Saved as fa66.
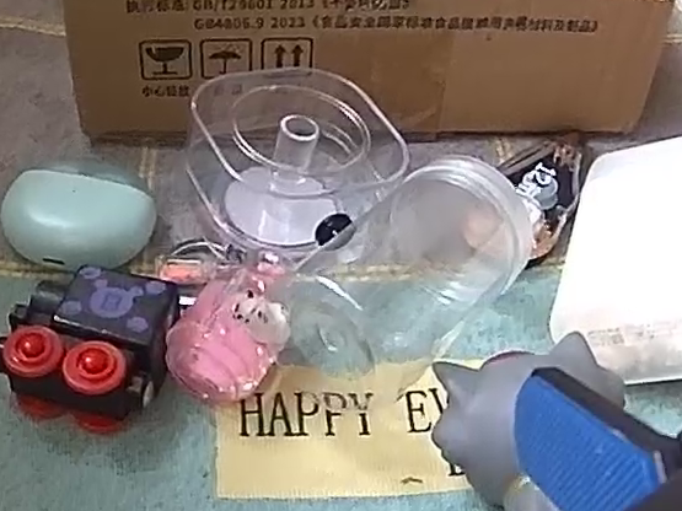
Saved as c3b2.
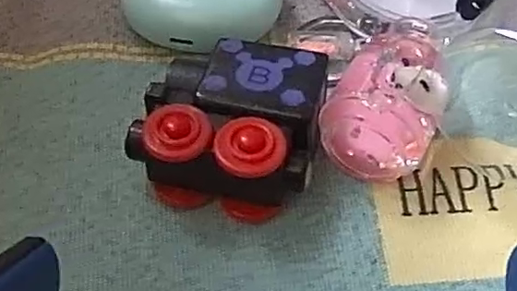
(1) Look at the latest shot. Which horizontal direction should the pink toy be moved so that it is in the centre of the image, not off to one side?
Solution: left
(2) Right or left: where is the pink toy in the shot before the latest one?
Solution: left
